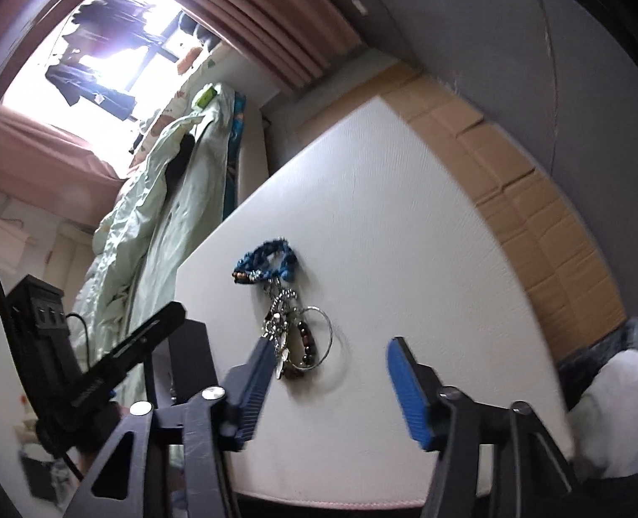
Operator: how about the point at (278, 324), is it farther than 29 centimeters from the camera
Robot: no
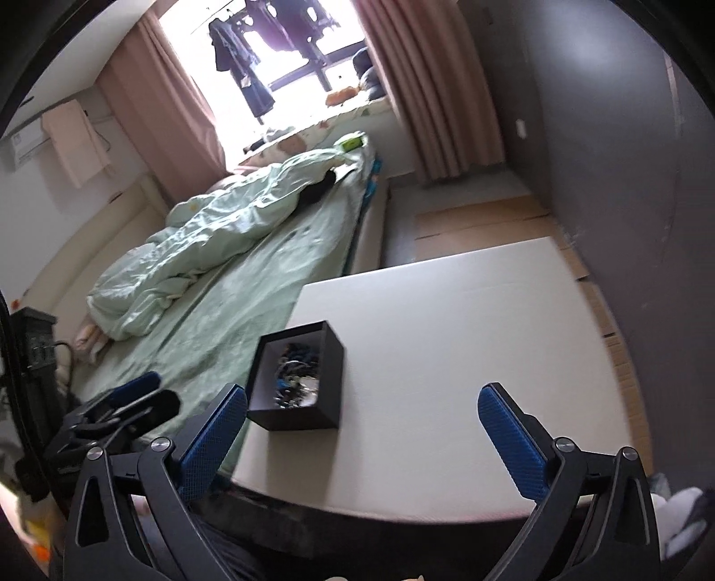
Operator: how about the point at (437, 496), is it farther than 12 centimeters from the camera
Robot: yes
